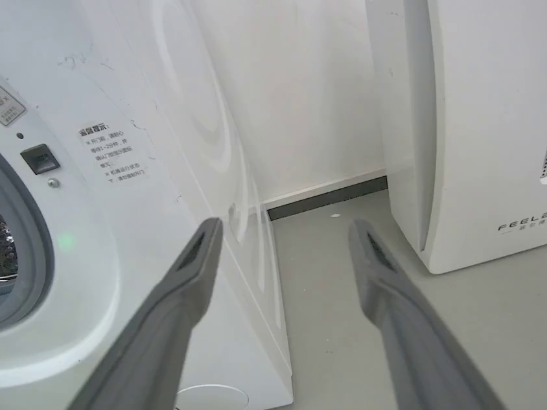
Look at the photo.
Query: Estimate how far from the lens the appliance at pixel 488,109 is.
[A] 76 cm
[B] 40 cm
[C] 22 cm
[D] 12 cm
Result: [B]
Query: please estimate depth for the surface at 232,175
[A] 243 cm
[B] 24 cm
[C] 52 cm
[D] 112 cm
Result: [C]
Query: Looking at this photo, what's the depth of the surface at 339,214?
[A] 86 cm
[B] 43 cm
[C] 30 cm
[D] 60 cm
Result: [A]
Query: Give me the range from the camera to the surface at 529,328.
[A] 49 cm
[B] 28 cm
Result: [A]
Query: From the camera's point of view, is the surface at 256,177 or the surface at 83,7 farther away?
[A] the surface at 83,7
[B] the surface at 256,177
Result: [B]
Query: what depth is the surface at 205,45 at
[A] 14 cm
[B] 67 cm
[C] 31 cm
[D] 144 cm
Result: [B]
